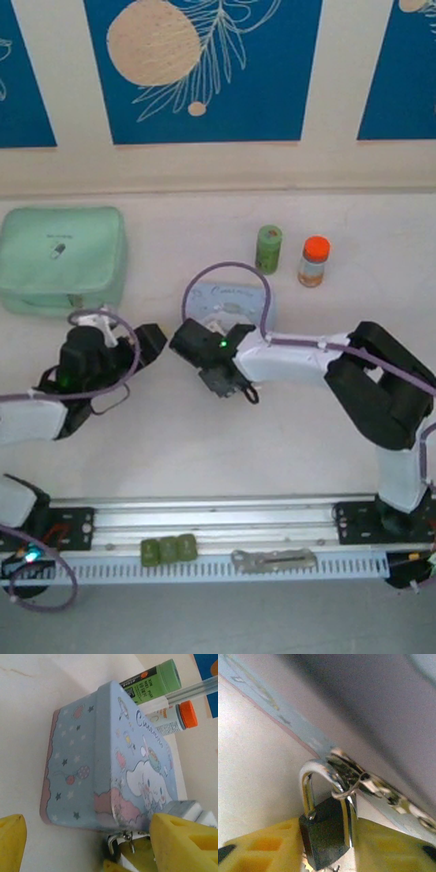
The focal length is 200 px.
Operator: gap between jaw tips and the pale blue tin at (89, 760)? In millimeters, please. No need to be exact.
Robot: 72 mm.
